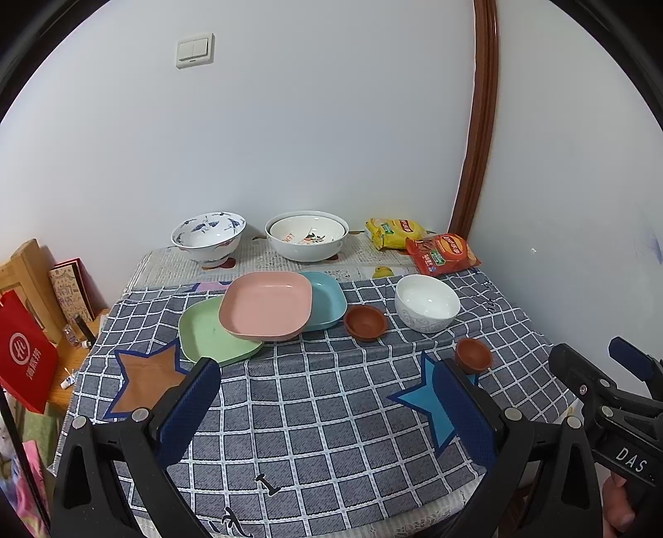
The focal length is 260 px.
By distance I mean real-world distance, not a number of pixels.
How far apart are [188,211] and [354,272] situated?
458mm

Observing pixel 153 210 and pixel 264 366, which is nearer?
pixel 264 366

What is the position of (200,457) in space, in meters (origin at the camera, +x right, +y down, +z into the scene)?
(-0.154, 0.206, 0.232)

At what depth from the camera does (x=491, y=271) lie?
0.704m

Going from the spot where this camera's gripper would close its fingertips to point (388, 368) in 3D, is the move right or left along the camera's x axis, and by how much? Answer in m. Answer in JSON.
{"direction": "right", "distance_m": 0.093}

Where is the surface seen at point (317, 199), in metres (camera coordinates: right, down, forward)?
(-0.028, -0.241, 0.662)

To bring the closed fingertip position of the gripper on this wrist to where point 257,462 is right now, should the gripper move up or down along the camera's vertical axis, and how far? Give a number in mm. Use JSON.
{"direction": "down", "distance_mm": 169}

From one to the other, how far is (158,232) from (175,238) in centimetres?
14.7

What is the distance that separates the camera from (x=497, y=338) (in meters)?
0.419

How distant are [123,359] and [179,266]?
295mm

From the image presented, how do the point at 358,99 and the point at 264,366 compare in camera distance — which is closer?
the point at 264,366

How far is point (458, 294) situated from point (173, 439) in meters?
0.577

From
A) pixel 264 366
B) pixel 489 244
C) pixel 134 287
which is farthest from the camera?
pixel 489 244

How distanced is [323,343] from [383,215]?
1.606ft

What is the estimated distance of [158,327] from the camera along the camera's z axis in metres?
0.366

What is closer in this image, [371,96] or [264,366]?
[264,366]

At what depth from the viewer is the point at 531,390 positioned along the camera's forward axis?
31.6 cm

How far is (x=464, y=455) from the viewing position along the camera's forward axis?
0.821 ft

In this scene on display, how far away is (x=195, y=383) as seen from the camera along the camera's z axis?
0.273ft

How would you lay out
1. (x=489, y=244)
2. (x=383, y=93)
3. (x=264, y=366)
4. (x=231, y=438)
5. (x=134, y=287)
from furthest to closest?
(x=489, y=244), (x=383, y=93), (x=134, y=287), (x=264, y=366), (x=231, y=438)

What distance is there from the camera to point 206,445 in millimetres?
246

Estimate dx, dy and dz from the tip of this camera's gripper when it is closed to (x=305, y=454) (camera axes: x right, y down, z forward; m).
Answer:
(-0.026, 0.163, 0.127)

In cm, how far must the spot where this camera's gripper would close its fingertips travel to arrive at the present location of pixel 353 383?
24.0

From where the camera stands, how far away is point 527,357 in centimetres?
37.2

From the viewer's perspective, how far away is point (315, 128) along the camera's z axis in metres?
0.544

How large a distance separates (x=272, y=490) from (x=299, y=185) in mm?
644

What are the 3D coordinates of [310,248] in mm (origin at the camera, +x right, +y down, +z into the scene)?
(-34, -81, 519)
